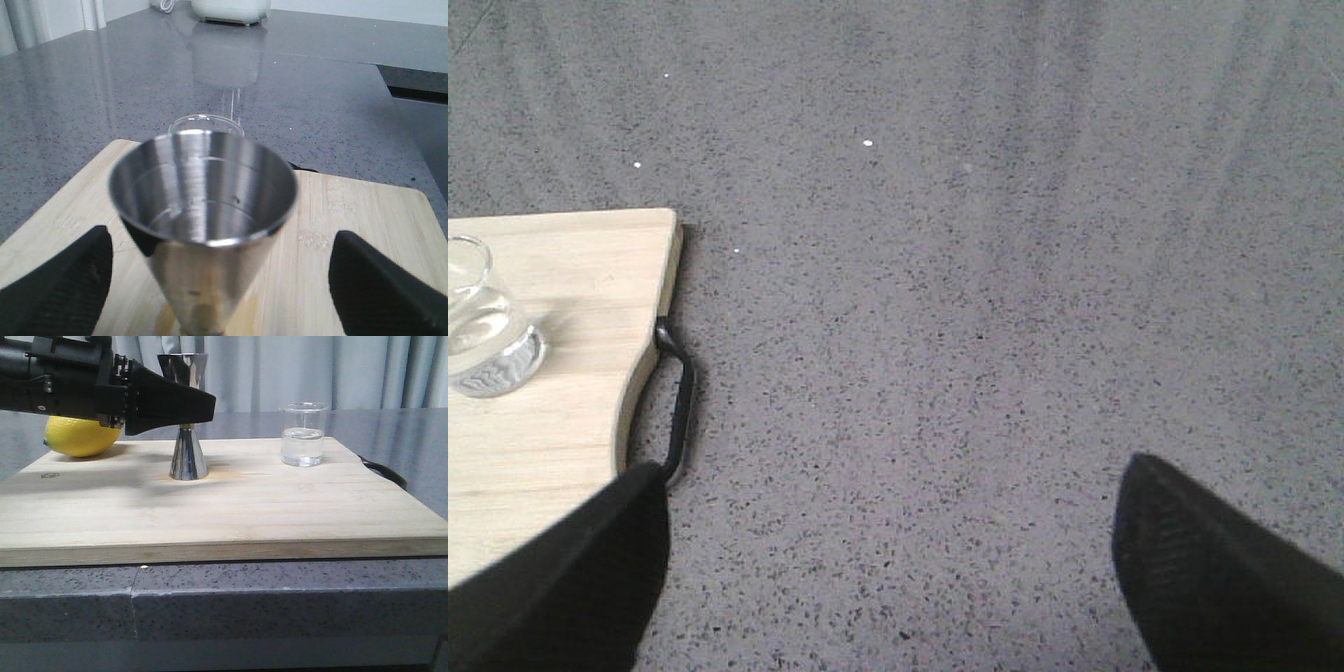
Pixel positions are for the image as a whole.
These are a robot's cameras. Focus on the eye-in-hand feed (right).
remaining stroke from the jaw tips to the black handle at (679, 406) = 19.0 cm
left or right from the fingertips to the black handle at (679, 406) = left
